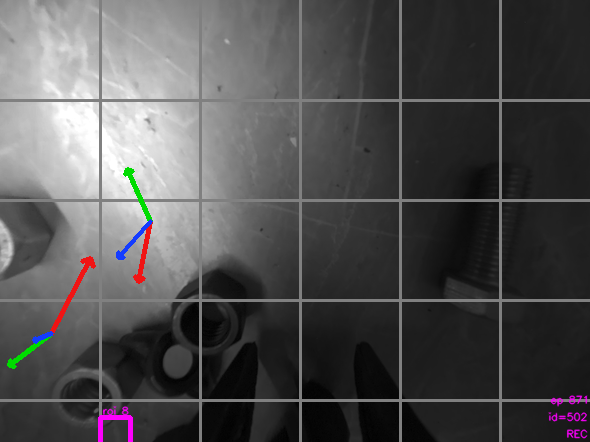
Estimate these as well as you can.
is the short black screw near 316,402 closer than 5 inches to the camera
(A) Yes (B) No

A

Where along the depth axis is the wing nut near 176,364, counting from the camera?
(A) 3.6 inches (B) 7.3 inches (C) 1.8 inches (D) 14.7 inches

A

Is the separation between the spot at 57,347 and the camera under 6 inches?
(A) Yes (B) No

A

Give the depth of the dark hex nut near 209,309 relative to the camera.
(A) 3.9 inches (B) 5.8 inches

A

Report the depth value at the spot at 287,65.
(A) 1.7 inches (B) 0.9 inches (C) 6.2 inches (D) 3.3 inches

D

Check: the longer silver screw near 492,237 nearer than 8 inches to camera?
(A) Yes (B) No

A

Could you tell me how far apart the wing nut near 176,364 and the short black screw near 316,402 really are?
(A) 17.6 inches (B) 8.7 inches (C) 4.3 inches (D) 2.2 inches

D

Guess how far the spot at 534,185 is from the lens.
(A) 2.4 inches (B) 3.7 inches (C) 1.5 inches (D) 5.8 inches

B

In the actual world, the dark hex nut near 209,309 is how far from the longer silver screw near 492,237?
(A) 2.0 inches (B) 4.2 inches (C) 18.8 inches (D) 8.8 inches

B

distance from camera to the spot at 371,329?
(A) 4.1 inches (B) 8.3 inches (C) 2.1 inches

A

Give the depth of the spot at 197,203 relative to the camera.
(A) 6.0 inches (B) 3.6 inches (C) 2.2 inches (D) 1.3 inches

B

